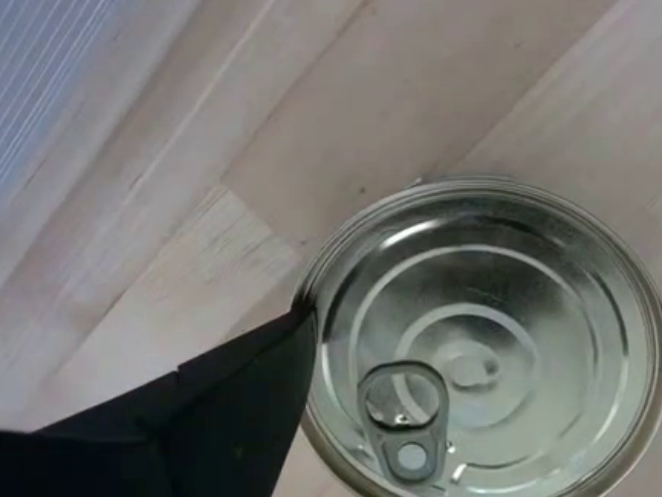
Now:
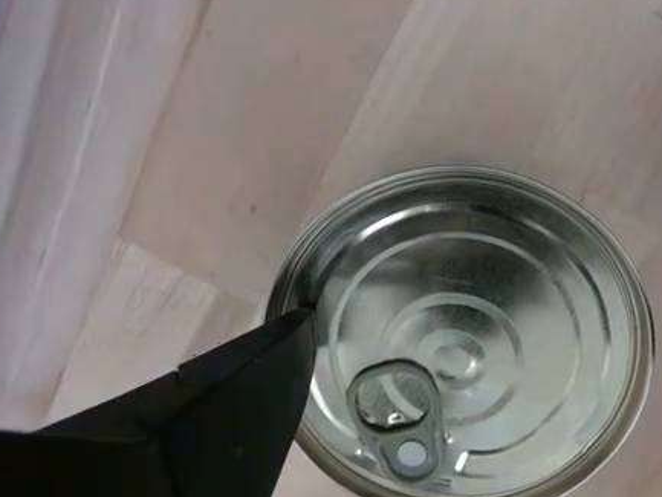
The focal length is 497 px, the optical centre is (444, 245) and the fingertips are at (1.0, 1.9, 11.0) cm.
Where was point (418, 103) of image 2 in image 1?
[556, 133]
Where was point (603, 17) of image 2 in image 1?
out of view
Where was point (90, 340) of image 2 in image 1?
[158, 272]
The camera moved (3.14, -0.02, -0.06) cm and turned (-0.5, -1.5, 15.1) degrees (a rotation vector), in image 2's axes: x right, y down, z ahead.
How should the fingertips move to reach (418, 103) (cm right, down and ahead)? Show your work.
Same point in image 1: (556, 133)
Lens distortion: small
Corrected for the turn = (556, 133) rotated by (0.5, 1.5, -15.1) degrees = (536, 101)
Parallax in x = 536 - 418 = 118 px
Pixels from centre = 536 - 444 = 92 px
Depth = (focal length × move right - pixels from centre × move ahead) / parallax = (497 × 3.14 - 92 × (-0.06)) / 118 = (1560.58 - (-5.52)) / 118 = 1566.1 / 118 = 13.3 cm
Right of the camera = (x - centre x) × depth / focal length = (418 - 444) × 13.3 / 497 = -0.7 cm
Down from the camera = (y - centre y) × depth / focal length = (103 - 245) × 13.3 / 497 = -3.8 cm
Offset = (right, down, depth) - fingertips = (-0.7, -3.8, 13.3) - (1.0, 1.9, 11.0) = (-1.7, -5.7, 2.3) cm
Between the fingers? no
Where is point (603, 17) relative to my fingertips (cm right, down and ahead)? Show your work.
Same point in image 1: out of view, so can't triangulate
Depth by eye ≈ 12.6 cm
Right of the camera = (x - centre x) × depth / focal length = (603 - 444) × 12.6 / 497 = 4.0 cm
Down from the camera = (y - centre y) × depth / focal length = (17 - 245) × 12.6 / 497 = -5.8 cm
Offset = (right, down, depth) - fingertips = (4.0, -5.8, 12.6) - (1.0, 1.9, 11.0) = (3.0, -7.7, 1.6) cm
Between the fingers? no
